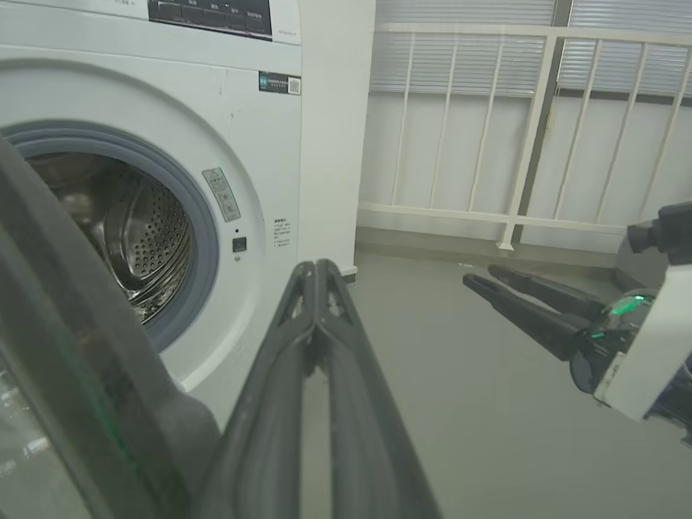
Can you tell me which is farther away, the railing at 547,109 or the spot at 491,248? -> The spot at 491,248.
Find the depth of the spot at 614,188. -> 145.8 cm.
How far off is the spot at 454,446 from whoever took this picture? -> 78.9 cm.
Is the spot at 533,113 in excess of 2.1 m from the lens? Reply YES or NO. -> NO.
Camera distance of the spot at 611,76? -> 129.4 cm.
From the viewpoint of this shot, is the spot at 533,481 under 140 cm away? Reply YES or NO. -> YES.
